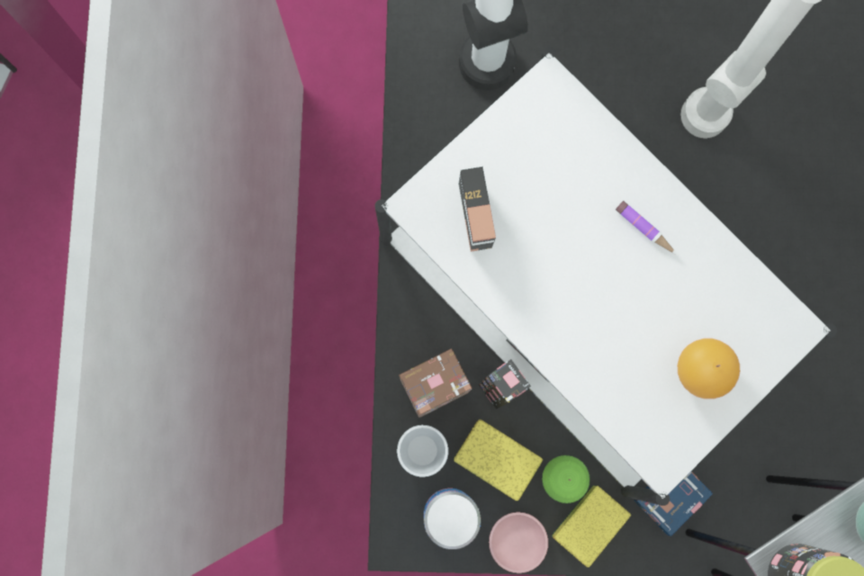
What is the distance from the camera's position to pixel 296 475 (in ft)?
7.582

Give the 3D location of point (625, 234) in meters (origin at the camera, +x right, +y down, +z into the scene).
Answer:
(0.245, -0.068, 1.255)

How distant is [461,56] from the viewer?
1.476 meters

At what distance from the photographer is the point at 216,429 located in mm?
1518

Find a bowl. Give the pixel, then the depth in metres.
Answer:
(518,543), 1.393 metres

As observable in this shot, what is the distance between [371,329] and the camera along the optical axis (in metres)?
2.368

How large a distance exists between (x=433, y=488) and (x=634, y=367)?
36.1cm

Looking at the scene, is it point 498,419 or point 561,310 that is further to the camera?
point 498,419

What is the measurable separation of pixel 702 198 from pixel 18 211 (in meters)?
1.687

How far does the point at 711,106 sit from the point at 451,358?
524 millimetres

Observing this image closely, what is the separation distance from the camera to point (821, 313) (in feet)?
4.775

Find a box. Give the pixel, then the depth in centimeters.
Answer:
(476, 209), 118.9 centimeters

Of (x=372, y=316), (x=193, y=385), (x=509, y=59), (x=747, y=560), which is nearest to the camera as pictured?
(x=747, y=560)

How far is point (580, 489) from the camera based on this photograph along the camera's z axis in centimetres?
135.7

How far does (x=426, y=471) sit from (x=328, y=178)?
1217 millimetres

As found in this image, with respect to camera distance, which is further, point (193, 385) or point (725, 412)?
point (193, 385)

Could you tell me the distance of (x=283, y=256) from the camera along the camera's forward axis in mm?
2200

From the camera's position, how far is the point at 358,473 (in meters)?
2.314

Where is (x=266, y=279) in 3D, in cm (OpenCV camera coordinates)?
(-32.9, -1.7, 196.8)
